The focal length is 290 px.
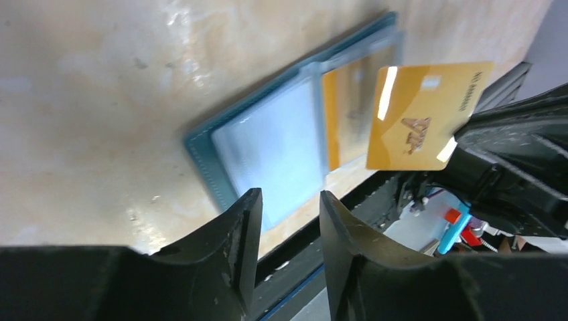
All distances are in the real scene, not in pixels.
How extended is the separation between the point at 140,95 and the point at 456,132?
17.0 centimetres

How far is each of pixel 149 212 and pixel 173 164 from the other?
0.029 m

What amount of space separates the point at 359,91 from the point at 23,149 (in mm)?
167

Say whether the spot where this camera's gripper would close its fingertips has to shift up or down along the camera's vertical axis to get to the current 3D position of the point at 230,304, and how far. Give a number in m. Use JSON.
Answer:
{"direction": "down", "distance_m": 0.020}

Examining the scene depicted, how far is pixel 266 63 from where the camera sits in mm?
148

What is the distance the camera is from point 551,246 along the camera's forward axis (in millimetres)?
318

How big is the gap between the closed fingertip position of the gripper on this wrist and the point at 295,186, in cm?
4.7

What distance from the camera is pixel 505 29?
1.174 feet

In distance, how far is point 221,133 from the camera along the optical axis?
5.36 inches

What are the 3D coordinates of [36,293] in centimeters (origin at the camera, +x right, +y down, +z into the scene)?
(-2.7, 1.4, 3.0)

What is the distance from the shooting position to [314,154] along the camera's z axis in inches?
7.68

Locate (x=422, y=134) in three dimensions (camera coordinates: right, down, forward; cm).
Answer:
(8.2, -1.6, 17.7)

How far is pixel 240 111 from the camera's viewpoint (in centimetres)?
14.3

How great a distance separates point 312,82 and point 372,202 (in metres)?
0.223

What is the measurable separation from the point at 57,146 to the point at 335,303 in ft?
0.374

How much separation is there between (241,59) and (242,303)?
0.104 metres

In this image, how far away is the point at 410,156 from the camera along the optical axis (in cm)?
19.1

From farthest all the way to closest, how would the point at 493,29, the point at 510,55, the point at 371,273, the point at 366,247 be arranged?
1. the point at 510,55
2. the point at 493,29
3. the point at 366,247
4. the point at 371,273

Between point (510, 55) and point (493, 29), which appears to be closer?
point (493, 29)

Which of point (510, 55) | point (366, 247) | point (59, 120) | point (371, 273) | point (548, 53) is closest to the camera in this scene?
point (371, 273)

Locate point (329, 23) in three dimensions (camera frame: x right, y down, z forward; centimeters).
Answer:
(2.3, -7.7, 16.2)

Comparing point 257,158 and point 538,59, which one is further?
point 538,59

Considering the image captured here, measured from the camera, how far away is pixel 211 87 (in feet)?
0.440

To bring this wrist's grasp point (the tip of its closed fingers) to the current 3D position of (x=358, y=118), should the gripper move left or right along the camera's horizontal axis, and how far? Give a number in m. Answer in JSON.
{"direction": "right", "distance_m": 0.049}

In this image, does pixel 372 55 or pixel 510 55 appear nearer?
pixel 372 55

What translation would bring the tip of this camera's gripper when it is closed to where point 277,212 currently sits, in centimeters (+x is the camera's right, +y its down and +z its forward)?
(-0.8, 1.6, 5.0)

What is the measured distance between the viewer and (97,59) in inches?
3.93
